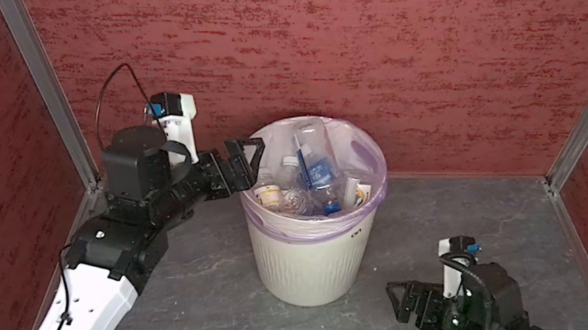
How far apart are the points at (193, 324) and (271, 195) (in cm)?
31.9
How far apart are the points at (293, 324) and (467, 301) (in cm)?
43.8
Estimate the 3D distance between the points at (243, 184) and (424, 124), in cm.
64.6
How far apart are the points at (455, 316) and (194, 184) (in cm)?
40.3
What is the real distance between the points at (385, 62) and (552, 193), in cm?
59.3
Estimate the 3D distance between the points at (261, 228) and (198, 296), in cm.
28.5
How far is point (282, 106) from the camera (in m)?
1.10
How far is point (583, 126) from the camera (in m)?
1.11
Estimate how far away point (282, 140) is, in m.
0.93
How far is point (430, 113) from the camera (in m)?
1.12
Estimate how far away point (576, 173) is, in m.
1.20
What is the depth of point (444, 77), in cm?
103.7
